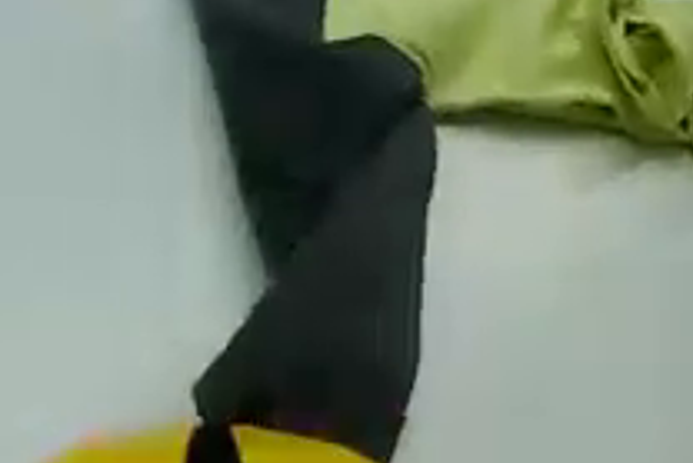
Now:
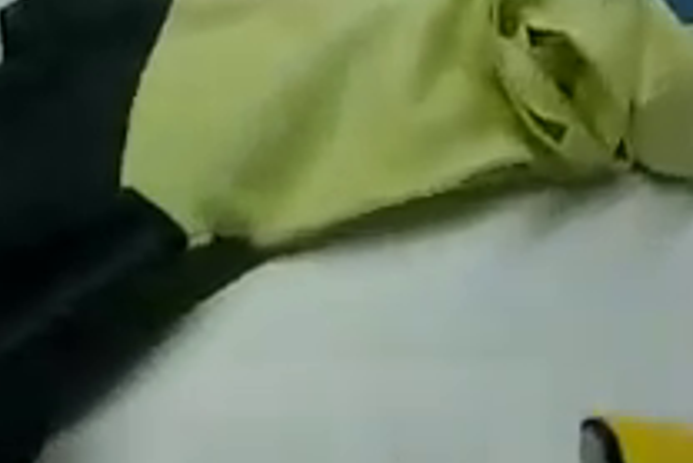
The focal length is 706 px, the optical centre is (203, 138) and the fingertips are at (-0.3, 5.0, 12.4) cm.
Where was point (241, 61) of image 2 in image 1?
out of view
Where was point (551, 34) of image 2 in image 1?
[645, 26]
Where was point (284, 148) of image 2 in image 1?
[448, 45]
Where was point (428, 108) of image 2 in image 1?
[549, 49]
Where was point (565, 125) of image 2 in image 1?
[649, 86]
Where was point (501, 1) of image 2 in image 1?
out of view
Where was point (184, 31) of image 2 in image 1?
out of view
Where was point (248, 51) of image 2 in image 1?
out of view
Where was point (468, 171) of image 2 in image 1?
[574, 97]
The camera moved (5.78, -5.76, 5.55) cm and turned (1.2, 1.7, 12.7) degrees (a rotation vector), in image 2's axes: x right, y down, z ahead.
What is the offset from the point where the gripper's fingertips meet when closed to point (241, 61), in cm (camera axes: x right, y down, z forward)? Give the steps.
Match in image 1: out of view, so can't triangulate
Estimated depth ≈ 28.2 cm
Right of the camera = (x − centre x) × depth / focal length = (241 − 203) × 28.2 / 706 = 1.5 cm
Down from the camera = (y − centre y) × depth / focal length = (61 − 138) × 28.2 / 706 = -3.1 cm
From the fingertips = (right, down, depth) − fingertips = (1.5, -3.1, 28.2) − (-0.3, 5.0, 12.4) = (1.8, -8.1, 15.8) cm
Between the fingers? no
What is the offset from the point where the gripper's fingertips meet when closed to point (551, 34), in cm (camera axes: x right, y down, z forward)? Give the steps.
Match in image 1: (645, 26)
Lens distortion: too large to triangulate
Estimated depth ≈ 26.3 cm
Right of the camera ≈ 14.3 cm
Down from the camera ≈ -4.2 cm
From the fingertips = (right, down, depth) − fingertips = (14.3, -4.2, 26.3) − (-0.3, 5.0, 12.4) = (14.6, -9.2, 13.9) cm
Between the fingers? no
